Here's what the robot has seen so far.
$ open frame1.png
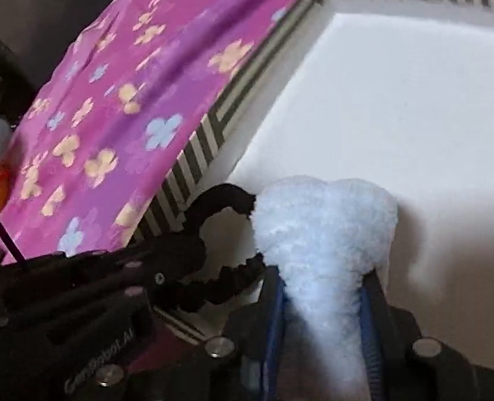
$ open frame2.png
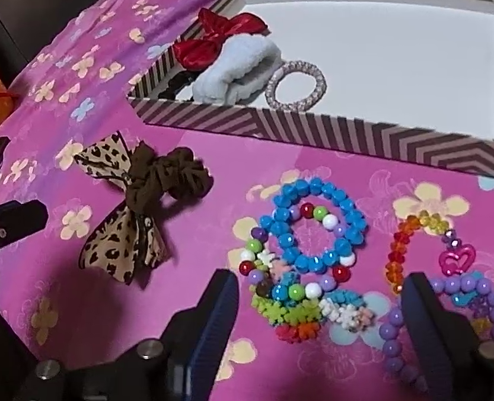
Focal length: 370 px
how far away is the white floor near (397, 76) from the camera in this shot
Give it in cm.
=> 27.0 centimetres or so.
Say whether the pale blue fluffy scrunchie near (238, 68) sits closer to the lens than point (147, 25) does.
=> Yep
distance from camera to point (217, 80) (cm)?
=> About 28.2 centimetres.
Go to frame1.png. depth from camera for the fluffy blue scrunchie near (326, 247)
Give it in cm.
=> It's 11.3 centimetres away.
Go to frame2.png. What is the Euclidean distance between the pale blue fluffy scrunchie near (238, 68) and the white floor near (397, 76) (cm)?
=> About 13.3 centimetres, straight-line.
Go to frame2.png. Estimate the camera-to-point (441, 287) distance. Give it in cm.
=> Maybe 16.9 centimetres.
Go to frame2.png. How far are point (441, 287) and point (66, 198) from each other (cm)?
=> It comes to 33.6 centimetres.
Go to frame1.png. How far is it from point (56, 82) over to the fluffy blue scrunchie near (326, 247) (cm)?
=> I get 62.9 centimetres.
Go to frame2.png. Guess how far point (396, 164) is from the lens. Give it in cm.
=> I'd estimate 22.7 centimetres.
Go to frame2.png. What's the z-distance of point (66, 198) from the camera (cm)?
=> About 33.8 centimetres from the camera.
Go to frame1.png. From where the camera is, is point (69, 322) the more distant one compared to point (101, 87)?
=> Nope
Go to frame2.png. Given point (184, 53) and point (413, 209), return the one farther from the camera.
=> Point (184, 53).
